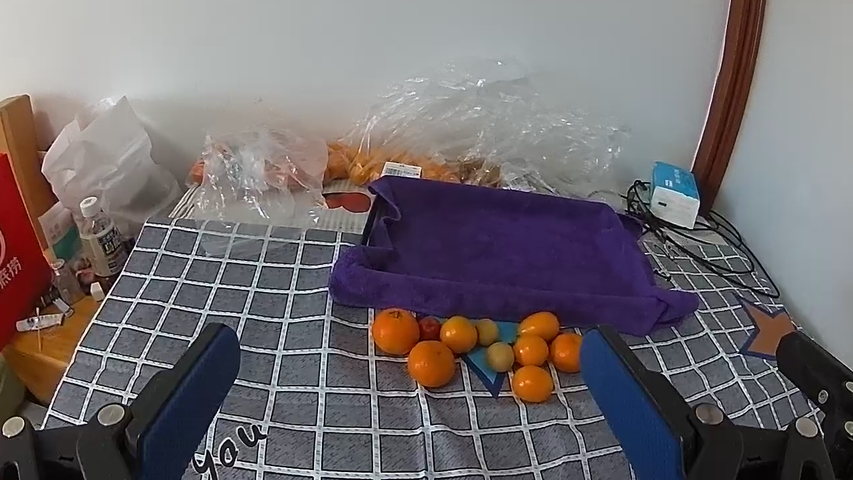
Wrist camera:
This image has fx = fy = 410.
The big orange at [393, 328] has a width of 42 mm.
Of the two, the blue-white box and the purple towel at [445, 247], the farther is the blue-white box.
